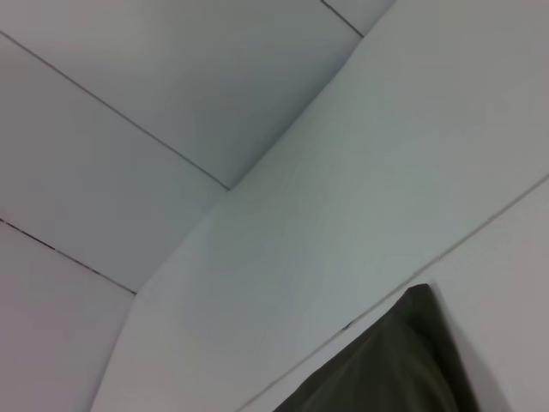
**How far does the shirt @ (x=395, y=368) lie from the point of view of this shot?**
334 mm

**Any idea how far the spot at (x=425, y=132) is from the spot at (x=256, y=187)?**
436 mm

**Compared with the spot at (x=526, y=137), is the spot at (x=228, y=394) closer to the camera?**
Nope

